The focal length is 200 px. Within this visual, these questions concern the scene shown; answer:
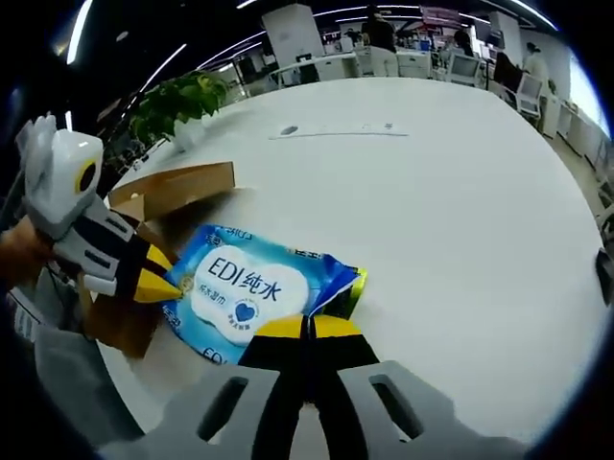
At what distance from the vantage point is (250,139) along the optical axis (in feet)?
1.472

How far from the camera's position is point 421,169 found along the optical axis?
0.232 m

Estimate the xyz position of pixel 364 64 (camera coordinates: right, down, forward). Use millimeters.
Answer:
(764, -2213, 2028)

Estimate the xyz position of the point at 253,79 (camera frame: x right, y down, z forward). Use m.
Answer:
(-1.559, -4.236, 4.525)

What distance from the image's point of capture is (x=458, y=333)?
109 mm

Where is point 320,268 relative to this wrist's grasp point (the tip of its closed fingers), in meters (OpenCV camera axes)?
(-0.002, -0.024, 0.018)

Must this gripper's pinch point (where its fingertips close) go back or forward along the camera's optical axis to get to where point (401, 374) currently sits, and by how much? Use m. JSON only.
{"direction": "back", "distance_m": 0.078}

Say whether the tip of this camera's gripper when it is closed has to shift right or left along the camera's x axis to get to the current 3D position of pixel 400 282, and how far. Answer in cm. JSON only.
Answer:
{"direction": "right", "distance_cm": 6.6}

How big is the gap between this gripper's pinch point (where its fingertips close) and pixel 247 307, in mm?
56

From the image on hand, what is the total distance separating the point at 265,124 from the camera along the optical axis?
1.647 feet

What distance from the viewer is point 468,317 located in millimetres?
113

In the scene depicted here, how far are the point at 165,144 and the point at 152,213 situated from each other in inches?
47.27

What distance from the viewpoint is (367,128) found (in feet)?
1.094

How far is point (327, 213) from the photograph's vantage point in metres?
0.225

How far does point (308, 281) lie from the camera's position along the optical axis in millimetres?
143

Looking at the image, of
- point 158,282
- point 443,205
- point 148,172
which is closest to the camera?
point 158,282

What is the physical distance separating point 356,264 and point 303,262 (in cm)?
5.4

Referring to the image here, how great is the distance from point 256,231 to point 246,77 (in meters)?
6.371

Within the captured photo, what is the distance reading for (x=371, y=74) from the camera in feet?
6.824

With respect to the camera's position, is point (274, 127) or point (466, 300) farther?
point (274, 127)

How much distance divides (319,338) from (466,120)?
0.496 m

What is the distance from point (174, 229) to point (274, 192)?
19.5 centimetres

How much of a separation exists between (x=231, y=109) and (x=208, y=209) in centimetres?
83.2

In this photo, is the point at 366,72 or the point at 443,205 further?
the point at 366,72

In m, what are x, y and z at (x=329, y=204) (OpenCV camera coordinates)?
(0.025, -0.025, 0.233)

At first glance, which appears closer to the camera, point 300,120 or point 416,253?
point 416,253

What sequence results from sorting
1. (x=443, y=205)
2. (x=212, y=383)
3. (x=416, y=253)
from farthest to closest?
1. (x=443, y=205)
2. (x=416, y=253)
3. (x=212, y=383)
